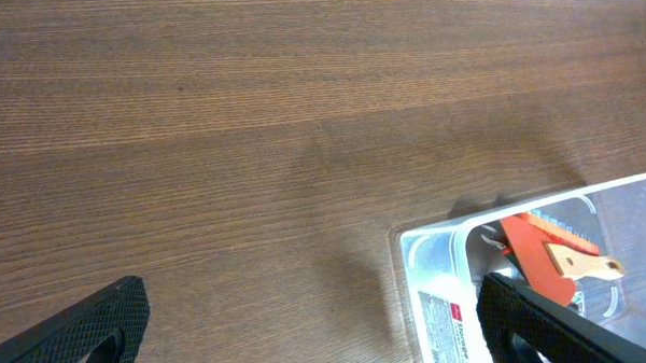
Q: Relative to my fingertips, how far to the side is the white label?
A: right: 4 inches
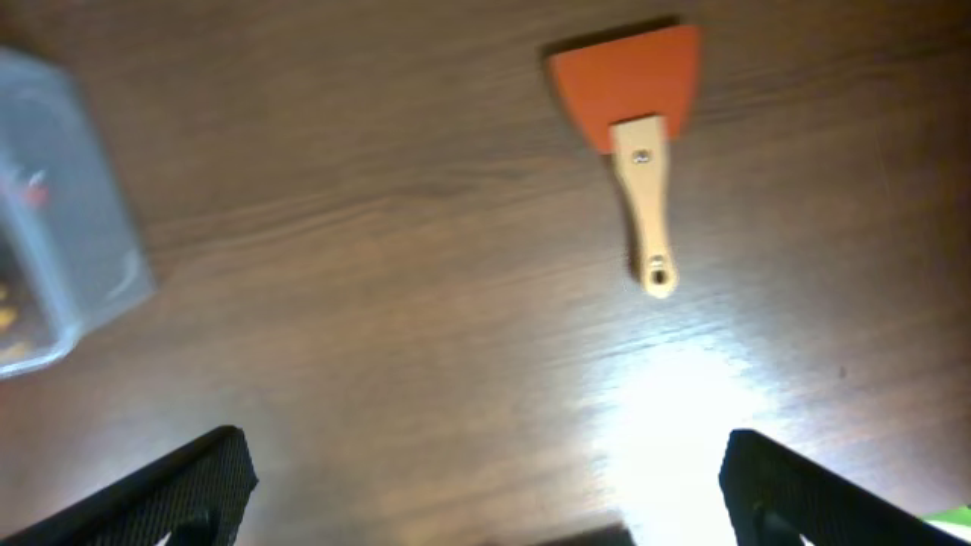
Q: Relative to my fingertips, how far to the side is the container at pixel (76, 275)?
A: left: 9 inches
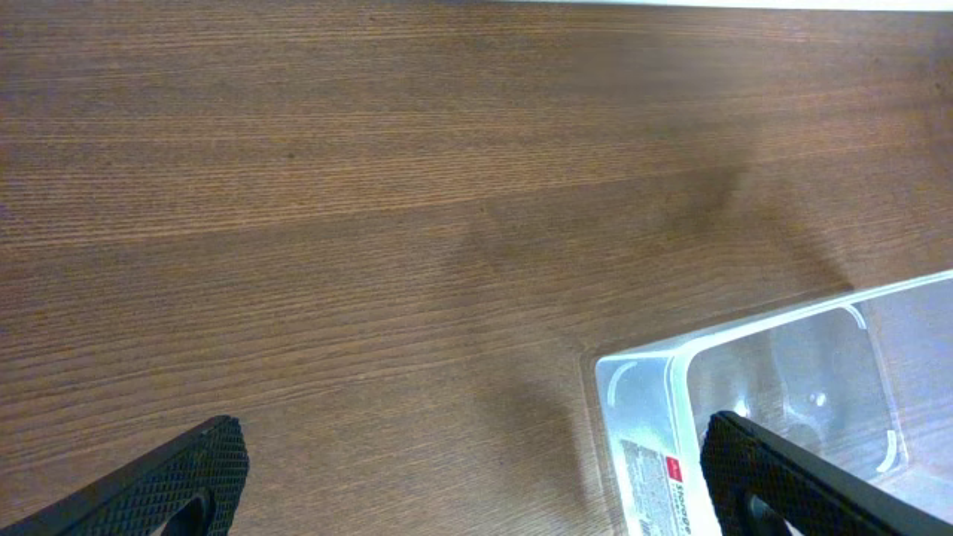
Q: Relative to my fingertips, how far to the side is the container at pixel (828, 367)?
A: right: 12 inches
